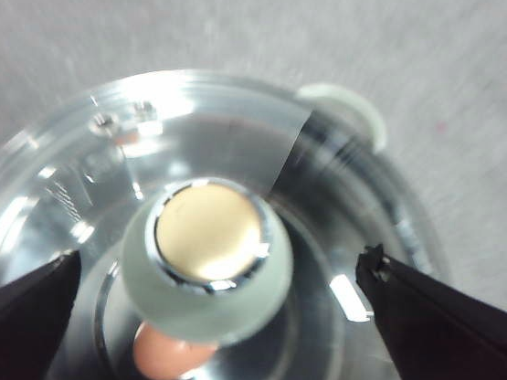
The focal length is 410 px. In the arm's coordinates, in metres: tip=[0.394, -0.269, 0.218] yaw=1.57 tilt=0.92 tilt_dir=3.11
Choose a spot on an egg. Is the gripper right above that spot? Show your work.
Egg: pixel (163, 358)
Going straight down, the gripper lands at: (219, 281)
Error right in the picture ~ -0.028 m
Error up in the picture ~ -0.008 m
Picture right, in the arm's axes = (cos(yaw), sin(yaw)) = (cos(1.57), sin(1.57)) = (0.001, 1.000)
Picture up, in the arm's axes = (-sin(yaw), cos(yaw)) = (-1.000, 0.001)
Move = error right * picture right + error up * picture up = -0.028 * (0.001, 1.000) + (-0.008) * (-1.000, 0.001) = (0.008, -0.028) m
Goal = tip + move = (0.394, -0.269) + (0.008, -0.028) = (0.402, -0.297) m
Distance to move = sqrt(0.008**2 + (-0.028)**2) = 0.029 m
Lined up (within 0.02 m)? 0.029 >= 0.02, so no
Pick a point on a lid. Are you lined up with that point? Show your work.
Lid: pixel (65, 186)
Going straight down, the gripper lands at: (219, 281)
Error right in the picture ~ -0.081 m
Error up in the picture ~ 0.069 m
Picture right, in the arm's axes = (cos(yaw), sin(yaw)) = (cos(1.57), sin(1.57)) = (0.001, 1.000)
Picture up, in the arm's axes = (-sin(yaw), cos(yaw)) = (-1.000, 0.001)
Move = error right * picture right + error up * picture up = -0.081 * (0.001, 1.000) + 0.069 * (-1.000, 0.001) = (-0.069, -0.081) m
Goal = tip + move = (0.394, -0.269) + (-0.069, -0.081) = (0.325, -0.350) m
Distance to move = sqrt((-0.069)**2 + (-0.081)**2) = 0.106 m
Lined up (within 0.02 m)? 0.106 >= 0.02, so no
